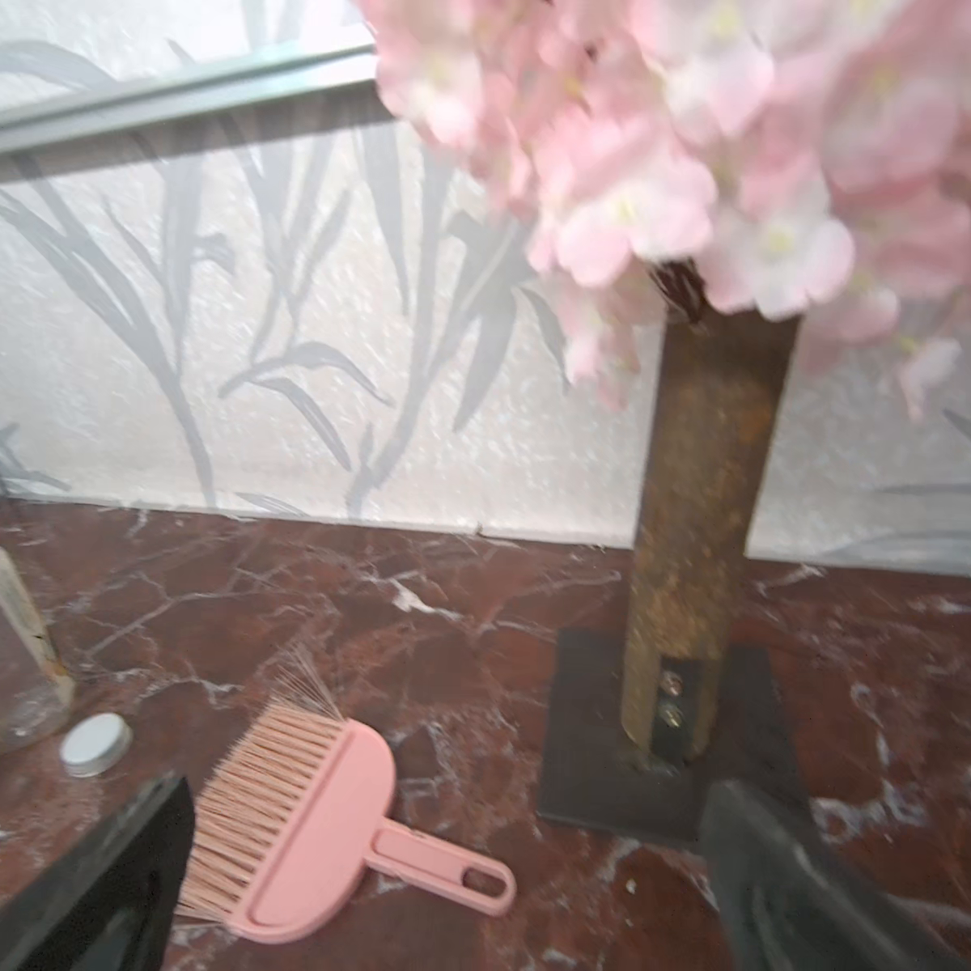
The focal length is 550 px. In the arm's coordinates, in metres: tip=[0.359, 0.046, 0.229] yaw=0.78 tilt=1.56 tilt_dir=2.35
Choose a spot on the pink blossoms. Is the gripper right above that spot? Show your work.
Pink blossoms: at (778, 126)
Going straight down, the gripper lands: below the picture
Offset right in the picture: about 0.091 m
Offset up in the picture: about 0.095 m
Picture right, in the arm's axes = (cos(yaw), sin(yaw)) = (cos(0.78), sin(0.78)) = (0.711, 0.703)
Picture up, in the arm's axes = (-sin(yaw), cos(yaw)) = (-0.703, 0.711)
Move = offset right * picture right + offset up * picture up = 0.091 * (0.711, 0.703) + 0.095 * (-0.703, 0.711) = (-0.002, 0.132) m
New position = tip + move = (0.359, 0.046) + (-0.002, 0.132) = (0.357, 0.178) m
Length of the move = sqrt((-0.002)^2 + 0.132^2) = 0.132 m
Lined up (within 0.02 m)? 0.132 >= 0.02, so no
